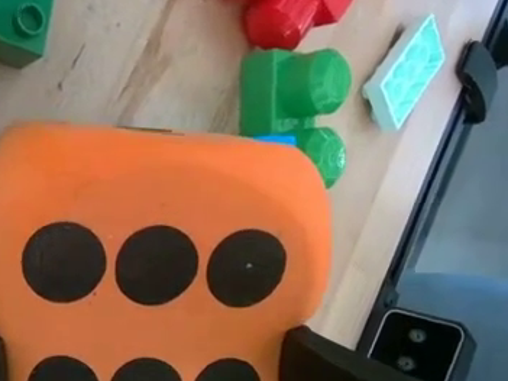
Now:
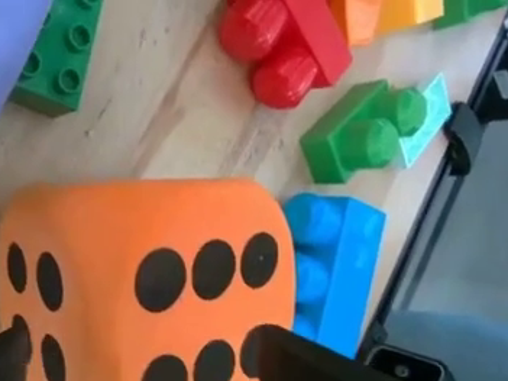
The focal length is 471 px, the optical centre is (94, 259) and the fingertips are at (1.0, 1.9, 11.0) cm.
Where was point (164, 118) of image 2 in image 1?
[148, 66]
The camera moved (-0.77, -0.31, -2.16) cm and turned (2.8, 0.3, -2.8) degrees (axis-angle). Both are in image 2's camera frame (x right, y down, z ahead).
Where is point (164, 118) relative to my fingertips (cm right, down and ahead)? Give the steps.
In image 1: (148, 66)
Lens distortion: small
Corrected for the turn = (148, 66) rotated by (-2.8, -0.3, 2.8) degrees = (153, 95)
Shift in y = 95 - 118 = -23 px
Pixels from centre = 95 - 259 = -164 px
Depth = (focal length * move down - pixels from centre * move ahead) / shift = (471 * (-0.31) - (-164) * (-2.16)) / (-23) = (-146.01 - 354.24) / (-23) = -500.25 / (-23) = 21.8 cm
Right of the camera = (x - centre x) * depth / focal length = (164 - 94) * 21.8 / 471 = 3.2 cm
Down from the camera = (y - centre y) * depth / focal length = (118 - 259) * 21.8 / 471 = -6.5 cm
From the fingertips = (right, down, depth) - fingertips = (3.2, -6.5, 21.8) - (1.0, 1.9, 11.0) = (2.2, -8.4, 10.8) cm
Between the fingers? no
